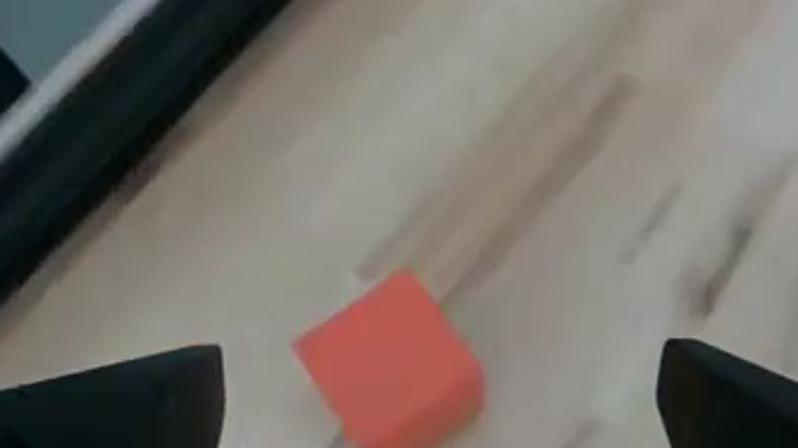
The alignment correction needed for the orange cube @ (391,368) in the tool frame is 0.006 m to the left and 0.021 m down.
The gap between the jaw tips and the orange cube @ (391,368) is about 0.046 m.
